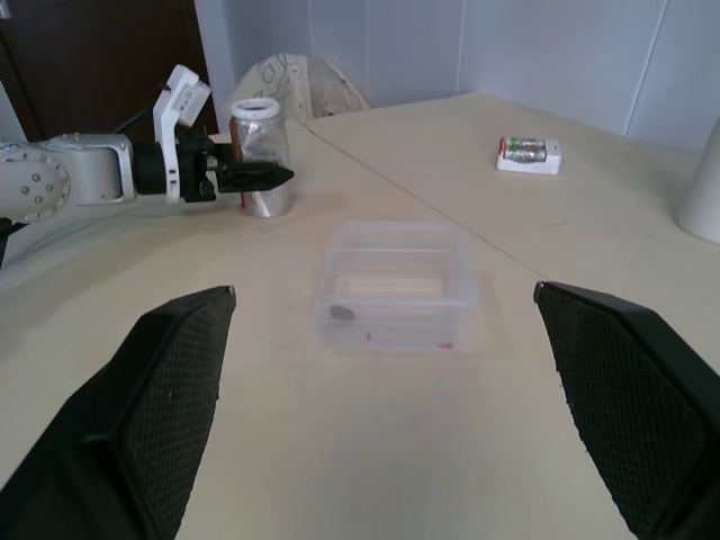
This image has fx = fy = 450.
Tell me whether the box @ x=394, y=285 is closer to the camera than the spot at pixel x=195, y=206. True or false? Answer: True
Estimate, in the real 3D scene, the distance from the box @ x=394, y=285 to the spot at pixel x=412, y=423. [mm] Answer: 129
Estimate how far the jar @ x=261, y=158 lies from the spot at pixel x=325, y=290 in the physical scene. [mm] Answer: 177
Does the jar @ x=261, y=158 or the spot at pixel x=483, y=356 sit farther from the camera? Answer: jar @ x=261, y=158
Give me the depth of the spot at pixel x=23, y=387. [mm] Answer: 272
How far from the spot at pixel x=109, y=306 is the spot at pixel x=326, y=287? [mm] Answer: 168
Estimate depth: the spot at pixel x=326, y=287. [mm] Answer: 327
Does the spot at pixel x=109, y=306 appear closer to the camera than the spot at pixel x=412, y=423 in this picture? True or false? Answer: False
